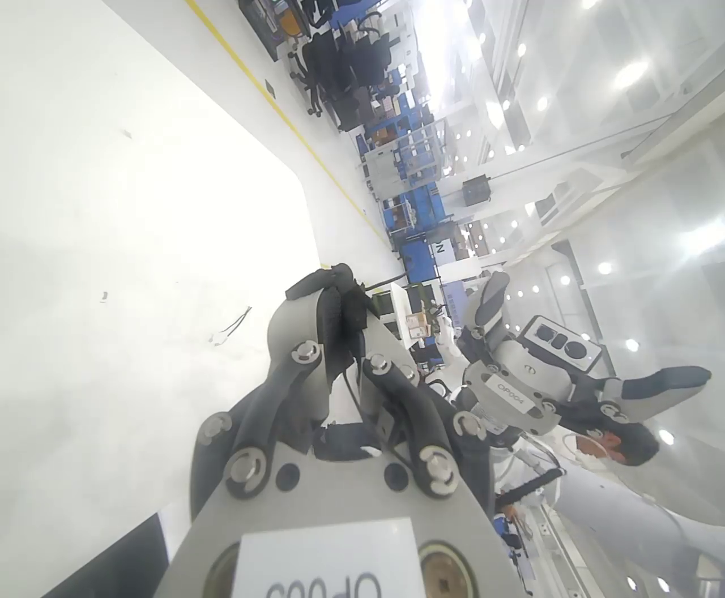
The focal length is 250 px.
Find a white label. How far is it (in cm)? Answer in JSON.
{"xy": [369, 559], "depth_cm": 4.7}
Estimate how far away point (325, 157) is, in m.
3.17
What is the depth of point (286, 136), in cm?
230.9
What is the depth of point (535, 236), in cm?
554.8
